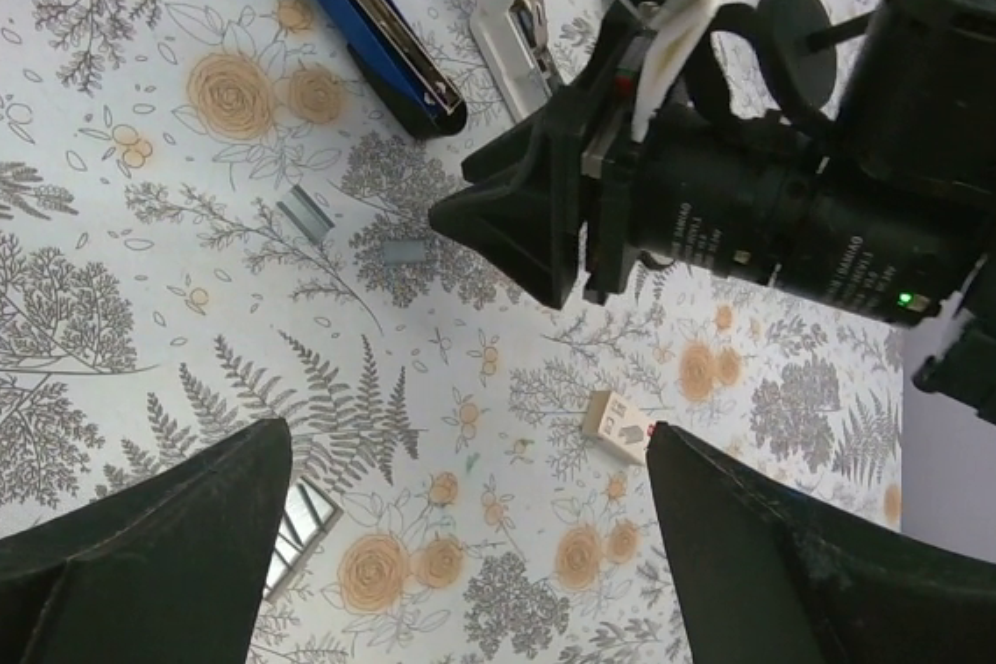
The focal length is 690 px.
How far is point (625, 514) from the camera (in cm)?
46.3
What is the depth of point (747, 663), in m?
0.096
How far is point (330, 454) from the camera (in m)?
0.335
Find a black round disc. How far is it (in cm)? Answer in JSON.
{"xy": [795, 14], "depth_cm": 58.6}
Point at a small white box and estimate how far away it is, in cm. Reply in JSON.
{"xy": [616, 423], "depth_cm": 43.7}
